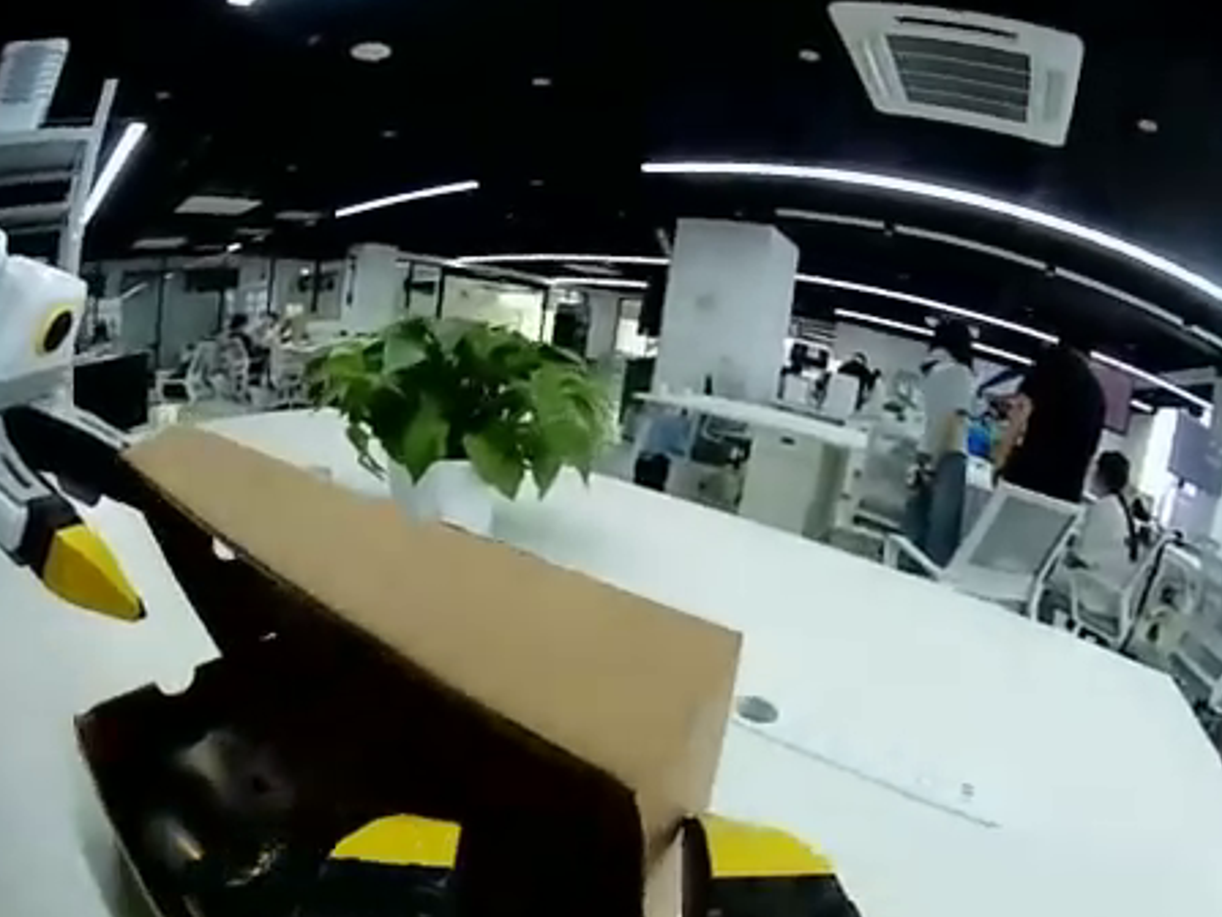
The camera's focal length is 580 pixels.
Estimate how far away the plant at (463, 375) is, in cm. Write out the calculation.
Physical size ≈ 16.3 cm
Edge pixels: (449, 461), (472, 323)
Apparent size = sqrt((472 - 449)^2 + (461 - 323)^2) = 140 px
Depth = focal length * physical size / apparent size = 580 * 16.3 / 140 = 67.5 cm
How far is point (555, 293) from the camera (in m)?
5.761
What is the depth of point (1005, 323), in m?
4.543
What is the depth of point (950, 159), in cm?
247.4
